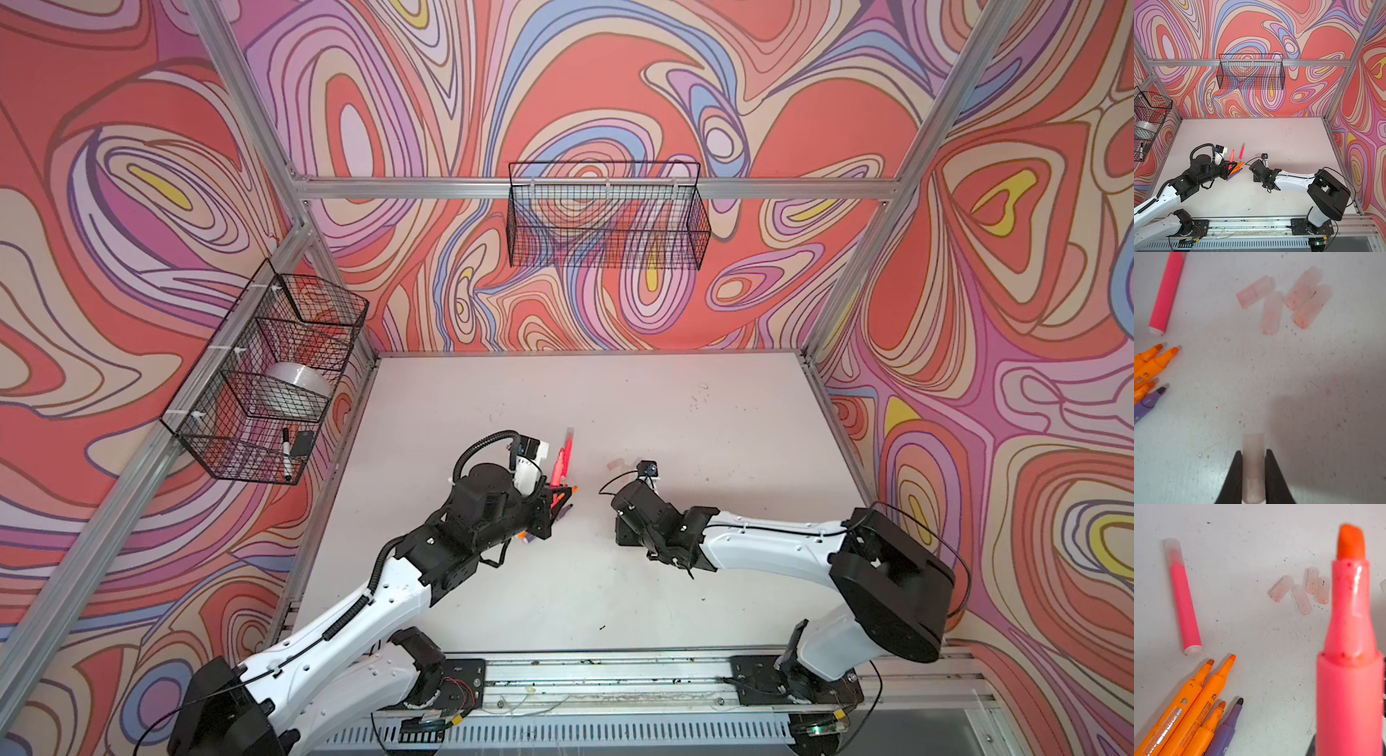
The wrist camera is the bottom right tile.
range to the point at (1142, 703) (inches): 10.8
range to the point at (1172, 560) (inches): 13.1
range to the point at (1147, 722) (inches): 10.6
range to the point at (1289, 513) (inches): 16.3
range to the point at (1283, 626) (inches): 12.9
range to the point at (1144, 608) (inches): 12.3
